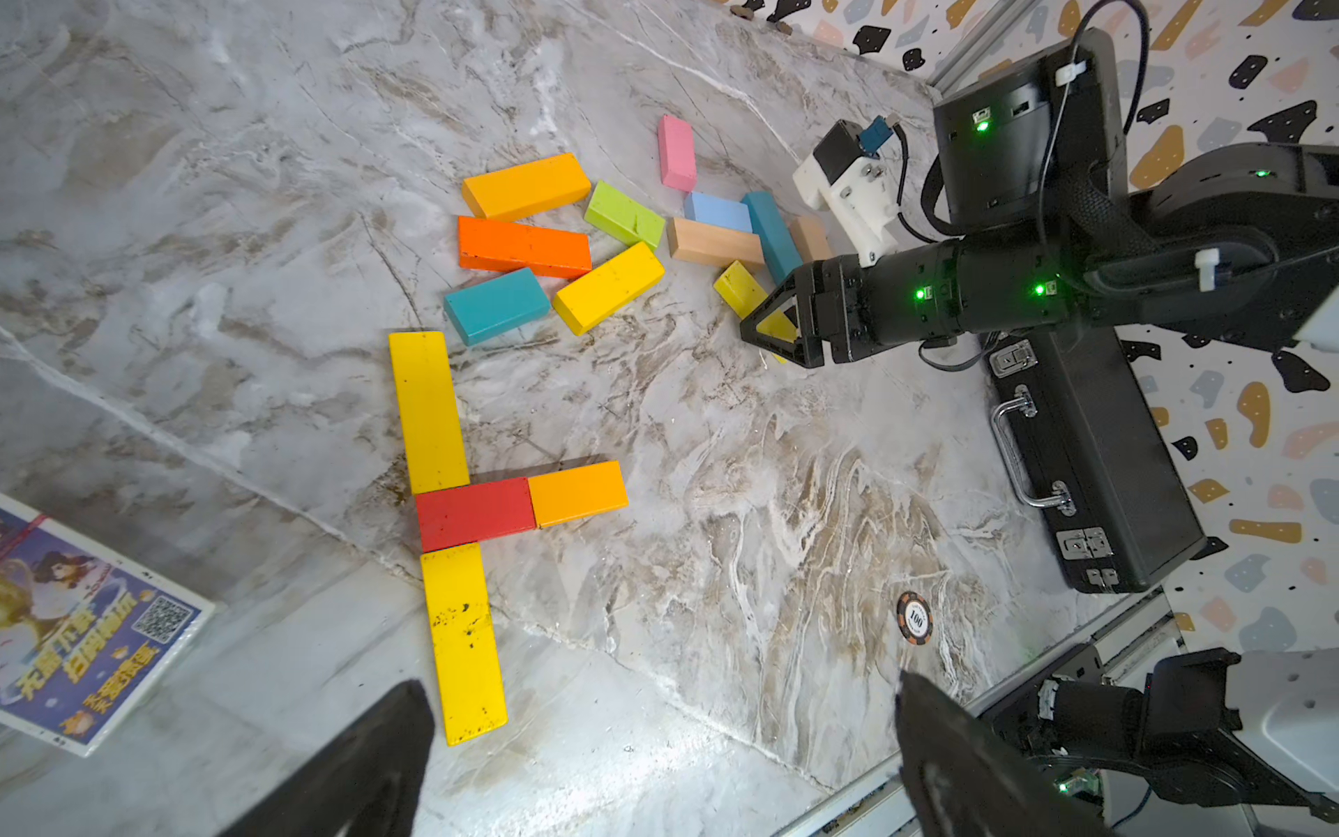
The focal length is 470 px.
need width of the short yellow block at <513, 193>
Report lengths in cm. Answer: 3.6
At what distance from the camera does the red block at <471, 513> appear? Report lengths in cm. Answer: 26.4
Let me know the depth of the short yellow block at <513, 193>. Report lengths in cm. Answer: 33.1
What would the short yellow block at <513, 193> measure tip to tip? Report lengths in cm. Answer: 9.1
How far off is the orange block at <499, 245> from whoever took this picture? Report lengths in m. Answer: 0.315
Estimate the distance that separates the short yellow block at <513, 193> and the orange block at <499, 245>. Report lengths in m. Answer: 0.044
